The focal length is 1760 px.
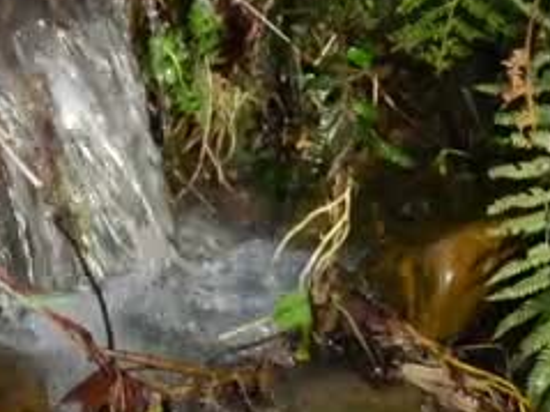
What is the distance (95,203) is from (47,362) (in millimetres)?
647

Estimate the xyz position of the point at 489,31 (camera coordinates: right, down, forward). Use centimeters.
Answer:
(55, -45, 459)

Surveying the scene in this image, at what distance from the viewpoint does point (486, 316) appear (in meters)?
4.61

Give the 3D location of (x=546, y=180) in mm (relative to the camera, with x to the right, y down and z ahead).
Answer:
(668, -63, 4398)

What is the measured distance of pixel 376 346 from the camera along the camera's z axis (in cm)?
445

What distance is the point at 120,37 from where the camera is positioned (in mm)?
4900

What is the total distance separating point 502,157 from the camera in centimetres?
474

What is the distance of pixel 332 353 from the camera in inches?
175

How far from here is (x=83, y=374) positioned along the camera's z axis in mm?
4238

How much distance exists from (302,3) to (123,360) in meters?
1.38

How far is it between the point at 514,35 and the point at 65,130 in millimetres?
1221

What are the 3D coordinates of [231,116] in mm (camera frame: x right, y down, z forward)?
(-121, -249, 4893)

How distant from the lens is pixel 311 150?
191 inches

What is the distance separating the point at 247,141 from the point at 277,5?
1.28ft

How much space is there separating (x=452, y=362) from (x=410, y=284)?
26 cm

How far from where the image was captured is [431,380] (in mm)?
4390

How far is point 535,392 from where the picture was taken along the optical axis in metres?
4.26

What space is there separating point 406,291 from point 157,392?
3.17 feet
